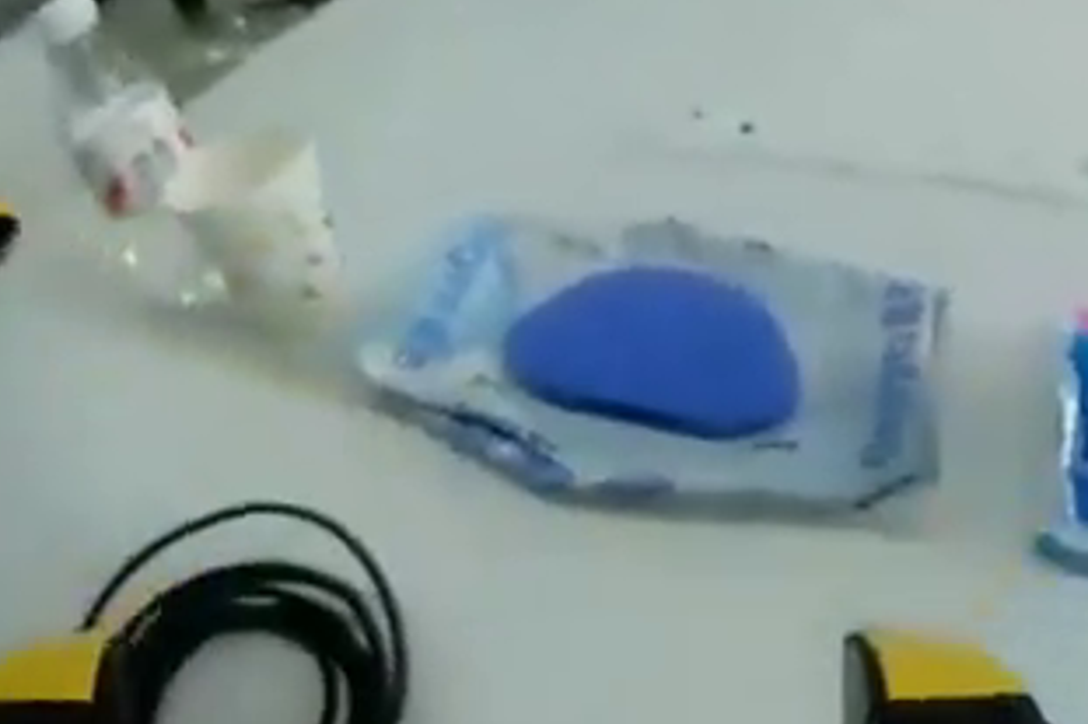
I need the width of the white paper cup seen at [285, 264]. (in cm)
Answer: About 5.8 cm.
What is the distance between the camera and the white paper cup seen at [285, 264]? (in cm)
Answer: That's 31.6 cm.
